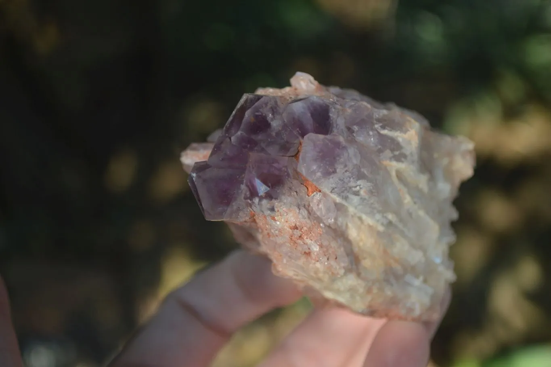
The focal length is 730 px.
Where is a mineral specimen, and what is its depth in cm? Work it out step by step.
Position in the image: (338, 193)
Edges: (217, 132), (451, 262)
Span in pixels = √((451 - 217)² + (262 - 132)²) = 268 px
True span ≈ 6.6 cm
Distance = focal length × true span / span in pixels = 730 × 6.6 / 268 = 18.0 cm
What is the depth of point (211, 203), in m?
0.171
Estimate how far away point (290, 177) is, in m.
0.171
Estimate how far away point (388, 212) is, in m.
0.185
